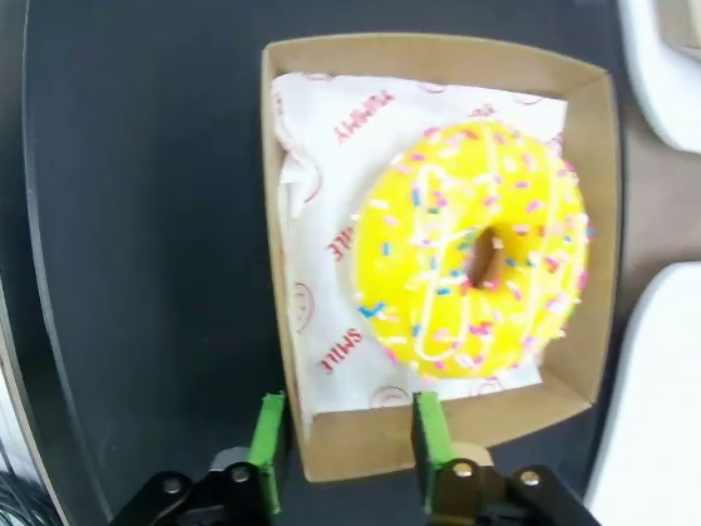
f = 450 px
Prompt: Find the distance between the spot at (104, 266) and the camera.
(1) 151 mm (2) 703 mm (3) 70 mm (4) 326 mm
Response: 1

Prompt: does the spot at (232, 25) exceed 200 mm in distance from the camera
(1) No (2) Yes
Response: 1

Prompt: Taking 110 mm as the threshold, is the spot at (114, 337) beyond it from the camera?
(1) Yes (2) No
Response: 1

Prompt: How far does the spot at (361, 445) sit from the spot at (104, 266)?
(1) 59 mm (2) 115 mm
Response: 2

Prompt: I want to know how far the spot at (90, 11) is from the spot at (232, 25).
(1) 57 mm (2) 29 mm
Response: 1

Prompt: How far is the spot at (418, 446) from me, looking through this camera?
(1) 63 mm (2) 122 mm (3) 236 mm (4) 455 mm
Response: 2

